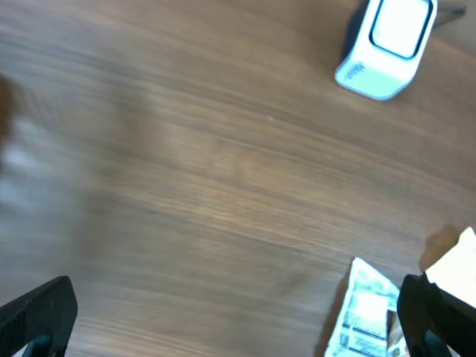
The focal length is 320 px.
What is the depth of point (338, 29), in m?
0.463
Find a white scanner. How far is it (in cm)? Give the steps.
Pixel: (391, 25)
Endpoints: (348, 30), (421, 55)
Apparent size = √((421 - 348)² + (55 - 30)²) = 77 px
Actual size ≈ 9.9 cm
Depth = focal length × actual size / apparent size = 320 × 9.9 / 77 = 41.1 cm
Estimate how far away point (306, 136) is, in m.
0.418
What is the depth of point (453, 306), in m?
0.072
